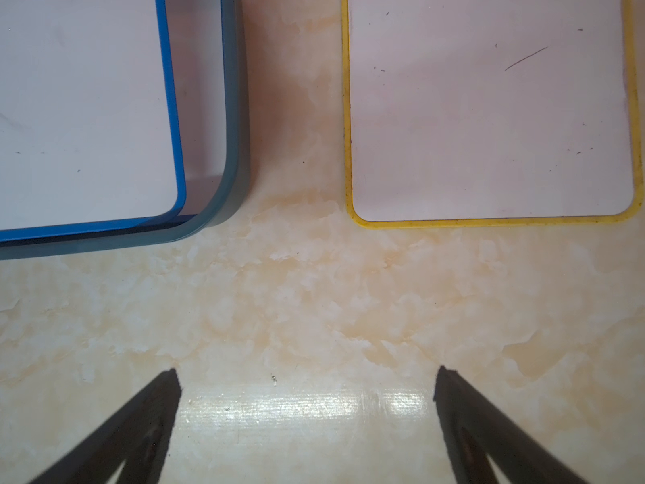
Prompt: Which is farther out, the spot at (473, 428) or the spot at (331, 91)?
Response: The spot at (331, 91)

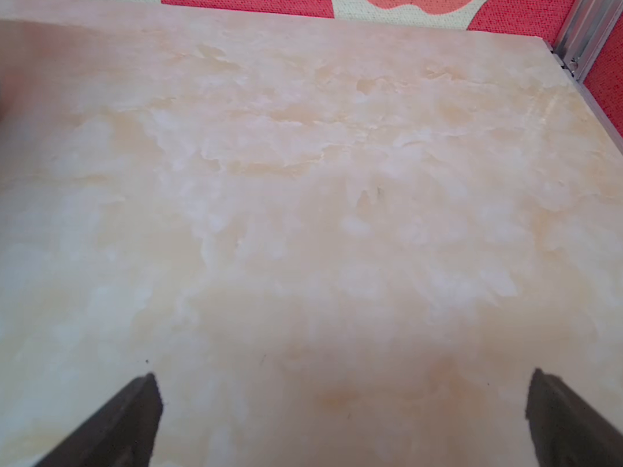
Prompt: Which is farther out, the spot at (349, 43) or the spot at (487, 313)?
Response: The spot at (349, 43)

